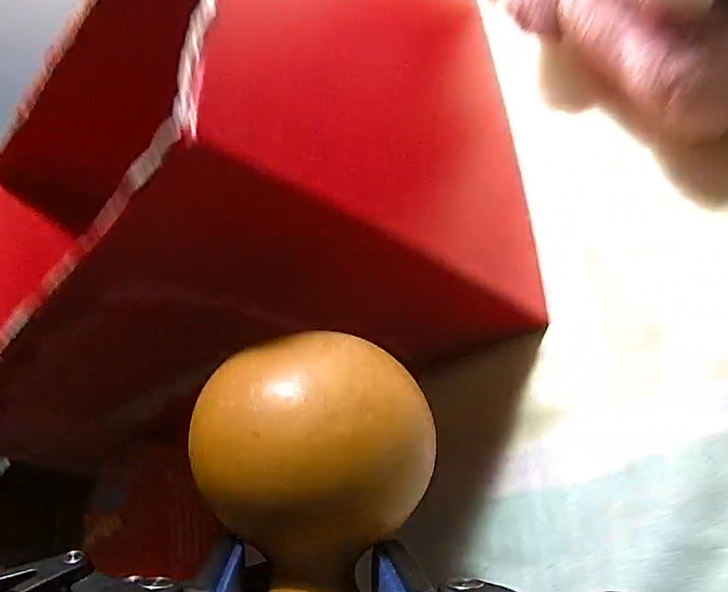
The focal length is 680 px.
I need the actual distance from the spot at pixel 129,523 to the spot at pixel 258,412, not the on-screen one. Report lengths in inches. 8.8 inches
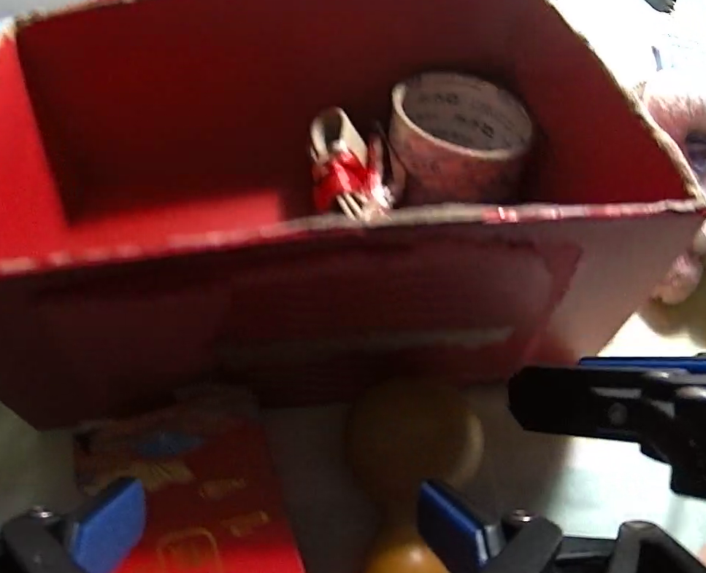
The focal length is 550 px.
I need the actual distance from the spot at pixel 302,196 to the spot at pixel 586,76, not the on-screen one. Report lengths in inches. 7.1 inches
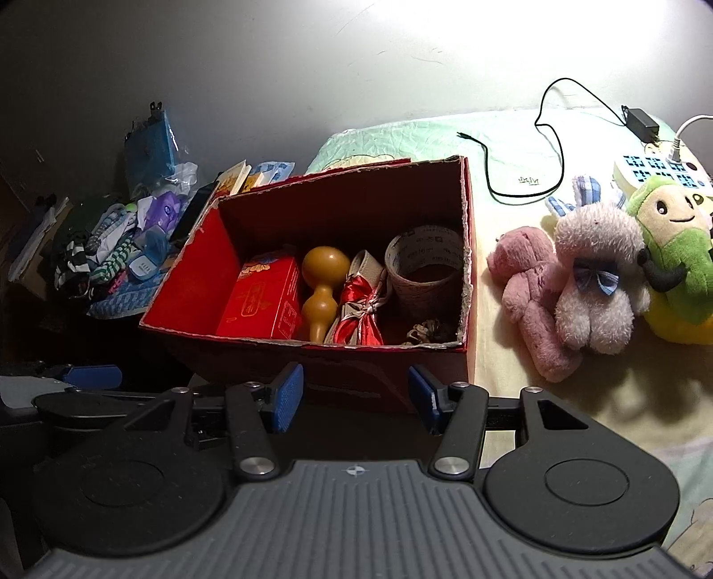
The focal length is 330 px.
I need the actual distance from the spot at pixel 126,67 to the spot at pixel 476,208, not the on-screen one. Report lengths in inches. 39.0 inches
